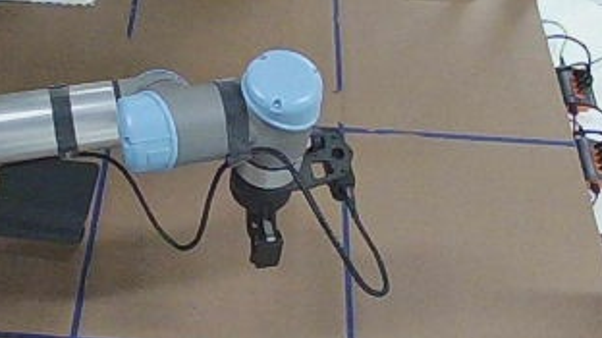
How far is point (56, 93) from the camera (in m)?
0.77
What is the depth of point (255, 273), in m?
1.08
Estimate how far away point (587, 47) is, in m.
1.43
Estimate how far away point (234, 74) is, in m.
1.31
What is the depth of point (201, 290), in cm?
106.1
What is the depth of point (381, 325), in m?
1.03
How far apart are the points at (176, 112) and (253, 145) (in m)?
0.08
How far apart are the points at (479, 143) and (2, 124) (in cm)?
83.2
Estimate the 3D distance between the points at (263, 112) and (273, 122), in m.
0.01
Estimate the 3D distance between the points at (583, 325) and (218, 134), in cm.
70.9
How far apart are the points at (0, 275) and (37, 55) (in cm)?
44.5
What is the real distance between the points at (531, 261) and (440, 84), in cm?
36.2
